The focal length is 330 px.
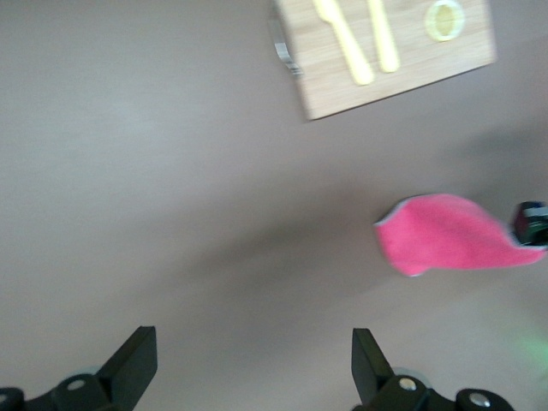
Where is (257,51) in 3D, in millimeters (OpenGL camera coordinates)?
(-27, 222, -465)

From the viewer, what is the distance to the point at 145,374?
0.14 metres

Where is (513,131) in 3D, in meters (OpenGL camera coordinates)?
(0.433, 0.142, -0.601)

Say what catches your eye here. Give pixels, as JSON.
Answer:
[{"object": "cloth", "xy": [445, 236]}]

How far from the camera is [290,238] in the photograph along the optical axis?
523 mm

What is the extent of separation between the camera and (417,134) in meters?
0.55

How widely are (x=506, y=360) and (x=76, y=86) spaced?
89.8 centimetres

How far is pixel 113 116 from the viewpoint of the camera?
433 millimetres

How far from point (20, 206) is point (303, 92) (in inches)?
16.04

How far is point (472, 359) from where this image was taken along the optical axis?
0.65 meters

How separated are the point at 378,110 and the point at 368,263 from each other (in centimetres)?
25.3

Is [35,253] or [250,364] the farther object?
[250,364]

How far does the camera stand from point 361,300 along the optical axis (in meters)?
0.57

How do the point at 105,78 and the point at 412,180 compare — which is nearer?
the point at 105,78

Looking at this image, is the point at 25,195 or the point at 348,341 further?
the point at 348,341

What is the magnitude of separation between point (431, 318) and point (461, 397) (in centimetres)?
58.6

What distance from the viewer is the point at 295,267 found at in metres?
0.53

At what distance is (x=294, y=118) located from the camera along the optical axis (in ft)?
1.62
